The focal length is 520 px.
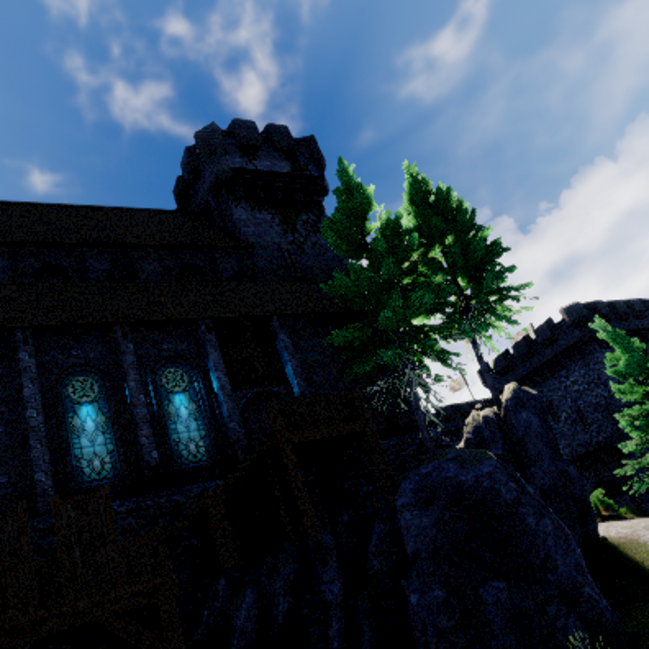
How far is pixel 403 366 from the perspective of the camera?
724 inches

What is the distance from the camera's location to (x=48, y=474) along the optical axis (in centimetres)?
1380

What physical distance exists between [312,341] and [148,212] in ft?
45.6

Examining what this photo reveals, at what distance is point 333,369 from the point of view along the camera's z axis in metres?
21.1

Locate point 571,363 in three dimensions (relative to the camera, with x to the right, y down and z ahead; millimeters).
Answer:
(19760, 3308, 43670)

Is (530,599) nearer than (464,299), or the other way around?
(530,599)

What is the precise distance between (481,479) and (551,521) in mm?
2354

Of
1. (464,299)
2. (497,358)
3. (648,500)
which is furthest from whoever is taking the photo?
(497,358)

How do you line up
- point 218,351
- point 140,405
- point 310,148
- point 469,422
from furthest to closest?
point 310,148, point 469,422, point 218,351, point 140,405

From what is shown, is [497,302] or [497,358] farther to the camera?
[497,358]

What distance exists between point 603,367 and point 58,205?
3930 cm

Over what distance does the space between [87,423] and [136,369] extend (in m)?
2.31

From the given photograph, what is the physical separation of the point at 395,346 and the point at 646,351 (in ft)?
118

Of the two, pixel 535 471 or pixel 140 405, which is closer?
pixel 140 405

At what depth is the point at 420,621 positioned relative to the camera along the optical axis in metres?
13.7

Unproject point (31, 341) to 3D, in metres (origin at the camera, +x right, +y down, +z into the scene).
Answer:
(-9.11, 0.56, 15.74)

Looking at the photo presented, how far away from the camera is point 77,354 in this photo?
54.5 feet

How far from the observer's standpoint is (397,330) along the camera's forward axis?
64.1ft

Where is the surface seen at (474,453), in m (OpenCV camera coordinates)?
(4.32, 3.78, 15.25)

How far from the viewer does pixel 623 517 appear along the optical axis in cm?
2833

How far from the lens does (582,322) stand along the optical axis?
42641 millimetres

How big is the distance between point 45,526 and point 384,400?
13.1 m

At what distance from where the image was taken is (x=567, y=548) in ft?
47.2
